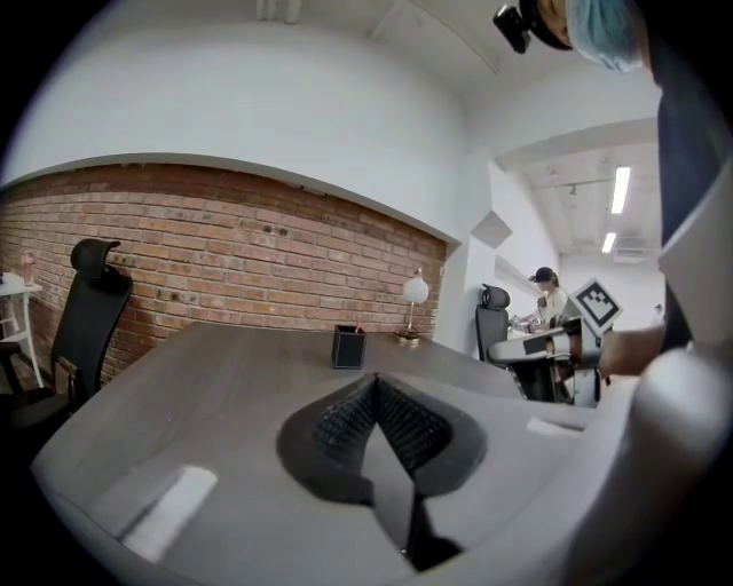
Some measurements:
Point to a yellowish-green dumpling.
I can't find the yellowish-green dumpling in this picture.
